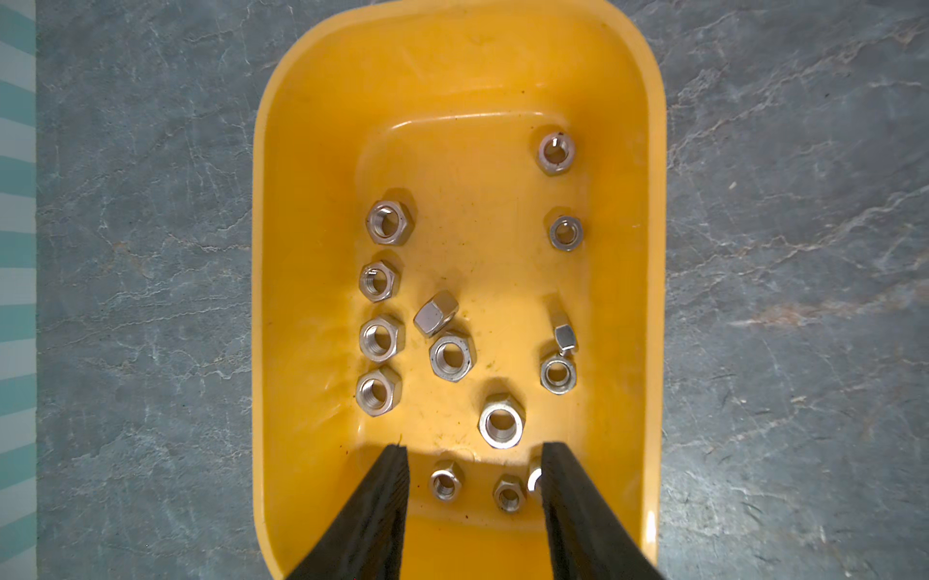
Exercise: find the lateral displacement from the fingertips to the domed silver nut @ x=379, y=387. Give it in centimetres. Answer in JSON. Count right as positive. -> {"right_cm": -5.4}
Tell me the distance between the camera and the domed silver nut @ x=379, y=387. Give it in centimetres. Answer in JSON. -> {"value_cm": 19.7}
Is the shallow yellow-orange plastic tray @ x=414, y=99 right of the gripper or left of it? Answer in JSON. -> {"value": "left"}
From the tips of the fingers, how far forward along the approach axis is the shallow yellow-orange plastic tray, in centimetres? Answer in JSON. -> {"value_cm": 13.9}
